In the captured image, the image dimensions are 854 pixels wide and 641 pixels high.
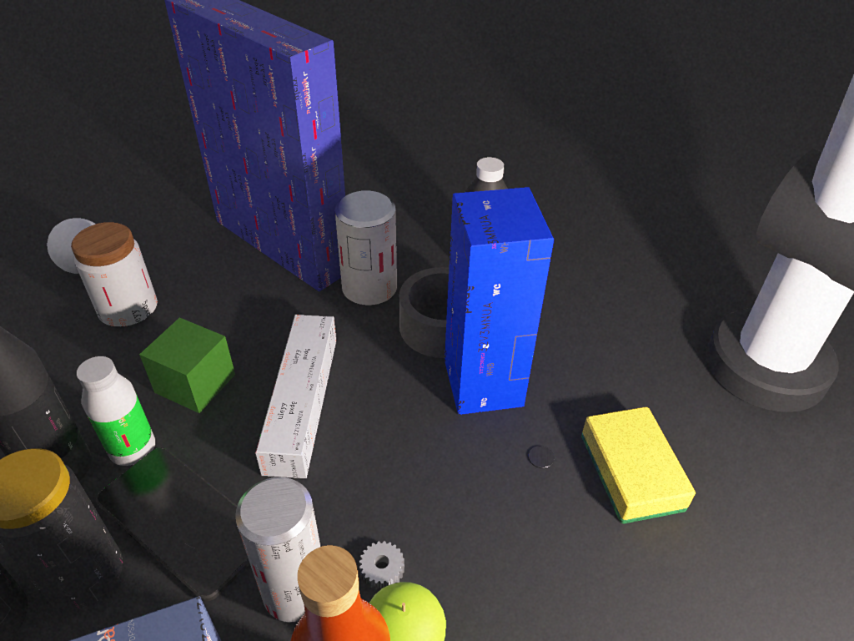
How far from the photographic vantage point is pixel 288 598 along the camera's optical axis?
20.88 inches

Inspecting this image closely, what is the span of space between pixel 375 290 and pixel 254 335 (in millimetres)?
146

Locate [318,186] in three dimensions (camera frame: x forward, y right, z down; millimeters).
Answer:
(755, -116, -144)

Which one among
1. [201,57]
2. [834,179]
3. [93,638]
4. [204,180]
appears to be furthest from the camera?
[204,180]

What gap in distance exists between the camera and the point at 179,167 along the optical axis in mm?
1035

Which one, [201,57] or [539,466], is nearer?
[539,466]

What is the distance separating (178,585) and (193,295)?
36.4cm

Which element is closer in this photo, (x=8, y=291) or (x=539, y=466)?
(x=539, y=466)

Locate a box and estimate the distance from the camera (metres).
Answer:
(266,129), 0.736 metres

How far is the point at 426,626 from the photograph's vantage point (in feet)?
1.678

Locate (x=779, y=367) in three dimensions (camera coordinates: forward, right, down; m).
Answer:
(0.716, 0.359, 0.048)

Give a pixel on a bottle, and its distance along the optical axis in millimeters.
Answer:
(114, 411), 616 millimeters

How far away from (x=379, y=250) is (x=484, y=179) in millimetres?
143

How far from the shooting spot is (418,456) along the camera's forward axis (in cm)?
68.0

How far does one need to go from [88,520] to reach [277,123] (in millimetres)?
410

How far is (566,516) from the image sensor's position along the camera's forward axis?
63.7cm

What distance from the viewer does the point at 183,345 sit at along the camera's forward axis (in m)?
0.700

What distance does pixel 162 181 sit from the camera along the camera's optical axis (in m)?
1.008

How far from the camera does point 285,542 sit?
0.475 meters
